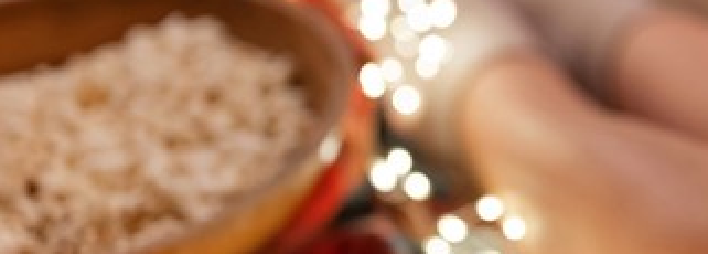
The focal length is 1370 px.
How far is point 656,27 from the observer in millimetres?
959

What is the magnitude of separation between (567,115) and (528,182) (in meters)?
0.05

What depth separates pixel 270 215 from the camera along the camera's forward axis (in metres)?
0.80

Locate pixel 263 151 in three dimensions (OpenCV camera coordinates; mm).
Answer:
(-55, 15, 861)

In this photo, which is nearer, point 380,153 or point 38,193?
point 38,193

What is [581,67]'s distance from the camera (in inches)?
40.5

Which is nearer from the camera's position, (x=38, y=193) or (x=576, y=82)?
(x=38, y=193)

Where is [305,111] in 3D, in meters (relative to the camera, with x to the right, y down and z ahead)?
(-0.03, -0.01, 0.90)

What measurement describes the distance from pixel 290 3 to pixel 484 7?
0.15m

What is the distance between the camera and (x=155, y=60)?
95 centimetres

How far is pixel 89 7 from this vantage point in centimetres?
99

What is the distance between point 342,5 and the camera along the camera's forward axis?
1.09 metres

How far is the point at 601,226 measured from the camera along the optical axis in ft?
2.64

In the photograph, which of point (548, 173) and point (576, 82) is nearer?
point (548, 173)

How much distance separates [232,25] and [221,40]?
16 mm

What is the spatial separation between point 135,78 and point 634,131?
1.09 feet

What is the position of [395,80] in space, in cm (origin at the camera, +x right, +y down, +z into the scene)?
(3, -3, 101)

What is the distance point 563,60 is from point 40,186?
404 millimetres

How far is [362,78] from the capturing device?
0.93 meters

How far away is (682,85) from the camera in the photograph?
0.91m

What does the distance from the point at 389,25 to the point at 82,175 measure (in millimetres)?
289
